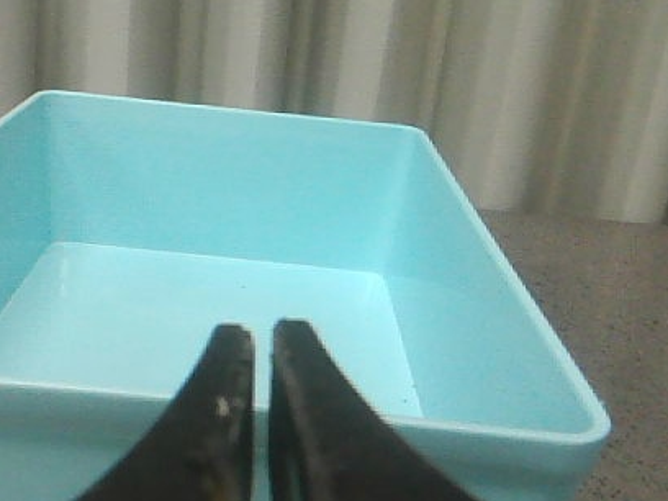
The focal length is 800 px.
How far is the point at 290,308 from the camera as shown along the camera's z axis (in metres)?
0.480

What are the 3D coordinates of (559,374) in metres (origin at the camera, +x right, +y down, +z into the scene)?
(0.068, 0.037, 0.259)

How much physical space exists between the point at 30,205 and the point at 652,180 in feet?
1.664

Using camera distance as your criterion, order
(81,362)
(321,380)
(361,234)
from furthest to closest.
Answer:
1. (361,234)
2. (81,362)
3. (321,380)

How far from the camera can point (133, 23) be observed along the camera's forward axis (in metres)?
0.611

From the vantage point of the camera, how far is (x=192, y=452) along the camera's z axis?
0.250 feet

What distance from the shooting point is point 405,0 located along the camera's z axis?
0.632m

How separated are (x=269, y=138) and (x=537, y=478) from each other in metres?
0.317

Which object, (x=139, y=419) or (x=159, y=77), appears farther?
(x=159, y=77)

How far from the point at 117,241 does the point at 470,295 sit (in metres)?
0.262

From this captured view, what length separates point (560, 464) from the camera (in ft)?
0.737

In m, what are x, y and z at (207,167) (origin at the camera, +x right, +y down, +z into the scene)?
(-0.080, -0.052, 0.505)

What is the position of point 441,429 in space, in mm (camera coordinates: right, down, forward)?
(27, 46, 218)

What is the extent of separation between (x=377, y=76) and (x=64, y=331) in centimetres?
34.1

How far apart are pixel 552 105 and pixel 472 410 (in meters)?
0.425

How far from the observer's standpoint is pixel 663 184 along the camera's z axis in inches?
28.06

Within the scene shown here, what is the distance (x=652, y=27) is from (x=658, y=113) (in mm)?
70

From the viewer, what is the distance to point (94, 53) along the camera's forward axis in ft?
2.065

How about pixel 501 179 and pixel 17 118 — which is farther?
pixel 501 179

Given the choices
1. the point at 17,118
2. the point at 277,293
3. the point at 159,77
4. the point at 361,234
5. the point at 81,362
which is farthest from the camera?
the point at 159,77

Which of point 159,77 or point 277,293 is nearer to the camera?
point 277,293

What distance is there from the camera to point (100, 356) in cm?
40.5

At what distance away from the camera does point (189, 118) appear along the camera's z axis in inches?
19.38
